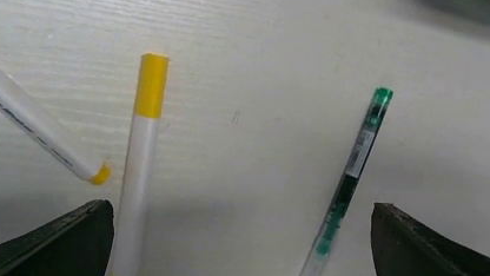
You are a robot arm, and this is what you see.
Question: If I wanted my jaws lined up with the dark green-inked pen near (346, 191), how far would I slide sideways? Give it in centimetres. Number only. Use signs: + is left.
Answer: -6

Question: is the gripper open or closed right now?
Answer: it's open, with a wide gap between the fingers.

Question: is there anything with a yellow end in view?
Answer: yes, there is.

Question: I need the approach-axis distance from the fingertips to the dark green-inked pen near (346, 191). Give it in centimetres. Number only.
Answer: 9

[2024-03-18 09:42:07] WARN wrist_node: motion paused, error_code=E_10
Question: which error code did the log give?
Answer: E_10

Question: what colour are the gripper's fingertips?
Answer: they're black.

